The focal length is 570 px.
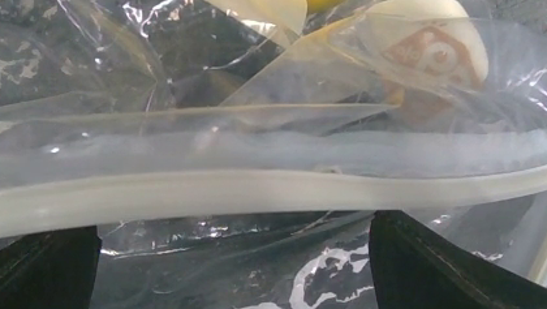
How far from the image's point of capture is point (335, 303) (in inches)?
7.76

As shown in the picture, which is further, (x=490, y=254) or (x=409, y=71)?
(x=490, y=254)

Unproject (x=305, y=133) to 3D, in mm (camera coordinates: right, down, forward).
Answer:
(7, -5, 129)

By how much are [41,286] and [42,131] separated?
0.034 meters

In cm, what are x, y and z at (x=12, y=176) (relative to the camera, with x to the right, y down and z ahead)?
(-5.6, 0.5, 11.8)

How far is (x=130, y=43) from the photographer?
12.0 centimetres

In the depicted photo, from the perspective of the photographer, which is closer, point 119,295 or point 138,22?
point 138,22

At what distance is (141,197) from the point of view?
4.37 inches

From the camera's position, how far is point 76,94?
123 mm

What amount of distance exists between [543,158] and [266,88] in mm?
61

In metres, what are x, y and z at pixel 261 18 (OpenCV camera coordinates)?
(-0.003, -0.031, 0.127)

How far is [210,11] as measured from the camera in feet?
0.397

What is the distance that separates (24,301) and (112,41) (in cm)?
5.6

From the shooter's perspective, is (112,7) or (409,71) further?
(409,71)

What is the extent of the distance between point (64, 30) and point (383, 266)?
0.090 meters

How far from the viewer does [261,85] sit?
0.436ft

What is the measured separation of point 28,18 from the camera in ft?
0.371

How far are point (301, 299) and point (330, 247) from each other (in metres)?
0.022

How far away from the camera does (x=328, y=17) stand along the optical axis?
14.7 cm

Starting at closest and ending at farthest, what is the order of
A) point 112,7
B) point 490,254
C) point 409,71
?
point 112,7 → point 409,71 → point 490,254

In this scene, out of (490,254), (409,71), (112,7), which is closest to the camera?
(112,7)

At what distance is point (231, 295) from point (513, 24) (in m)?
0.126

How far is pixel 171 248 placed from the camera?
7.68 inches
